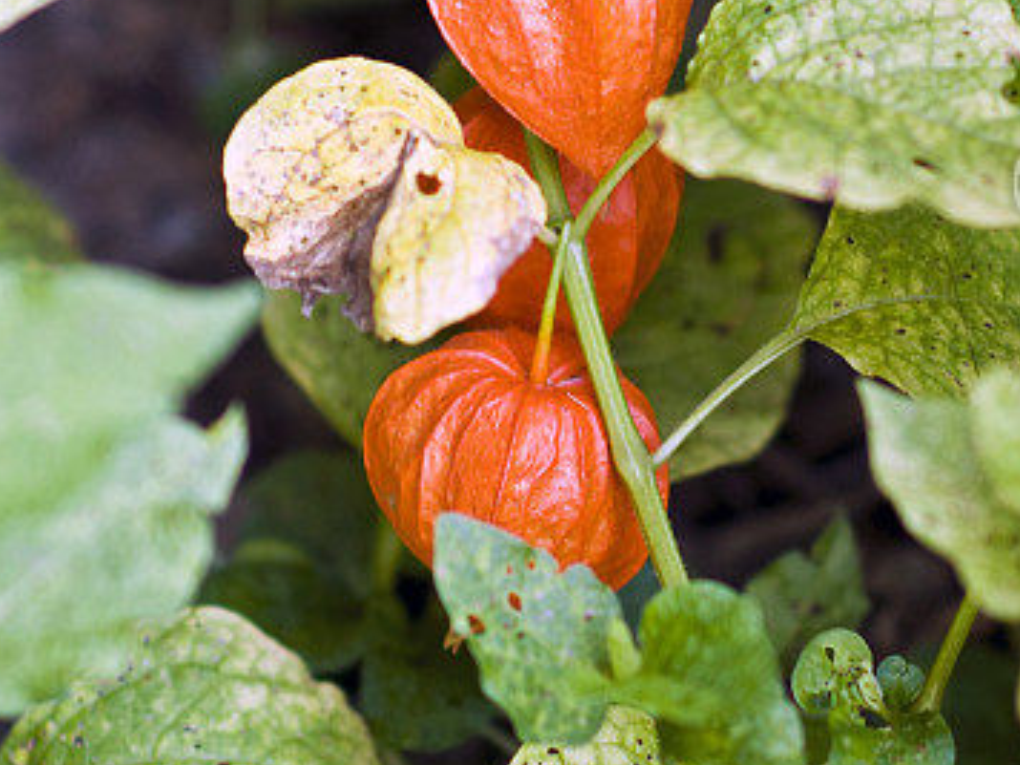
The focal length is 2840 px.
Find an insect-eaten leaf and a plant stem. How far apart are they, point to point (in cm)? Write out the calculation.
Insect-eaten leaf: pixel (376, 199), depth ≈ 43.3 cm
Plant stem: pixel (660, 525), depth ≈ 44.5 cm
Gap across the image ≈ 6.7 cm
Depth gap = 44.5 − 43.3 = 1.2 cm
Total distance = √(gap across the image² + depth gap²) = √(6.7² + 1.2²) = 6.8 cm
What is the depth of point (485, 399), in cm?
45.0
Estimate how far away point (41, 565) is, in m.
0.357
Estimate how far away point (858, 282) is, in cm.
46.8
